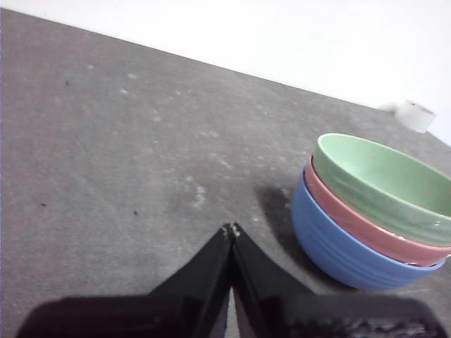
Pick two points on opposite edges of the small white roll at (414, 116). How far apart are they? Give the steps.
True span: about 11.0 cm
Endpoints: (398, 107), (429, 124)
Span in pixels = sqrt((429 - 398)^2 + (124 - 107)^2) = 35 px
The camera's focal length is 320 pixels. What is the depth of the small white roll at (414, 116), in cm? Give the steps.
Depth = focal length * true span / span in pixels = 320 * 11.0 / 35 = 100.6 cm
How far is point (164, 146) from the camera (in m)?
0.41
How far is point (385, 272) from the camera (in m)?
0.26
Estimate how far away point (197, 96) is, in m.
0.59
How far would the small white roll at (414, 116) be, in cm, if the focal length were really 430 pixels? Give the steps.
Depth = focal length * true span / span in pixels = 430 * 11.0 / 35 = 135.1 cm
